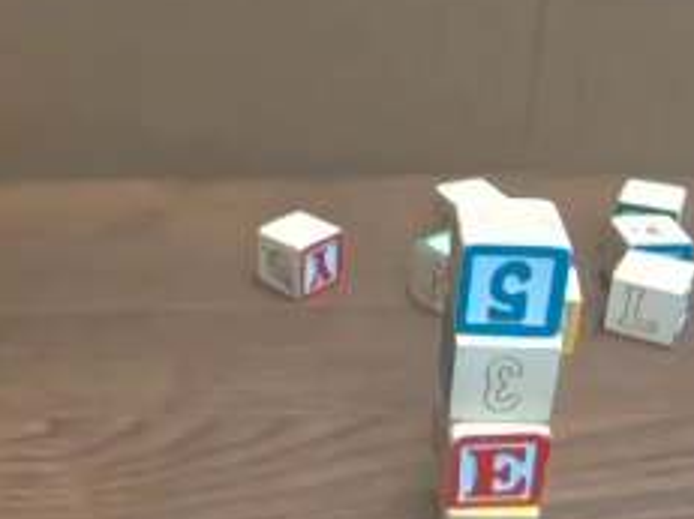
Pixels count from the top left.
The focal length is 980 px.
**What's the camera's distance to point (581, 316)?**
18.8 inches.

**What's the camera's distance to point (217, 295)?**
19.1 inches.

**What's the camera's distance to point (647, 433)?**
15.7 inches.

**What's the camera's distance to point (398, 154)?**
25.0 inches.

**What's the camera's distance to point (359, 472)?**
14.5 inches.

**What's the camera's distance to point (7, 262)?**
20.1 inches.

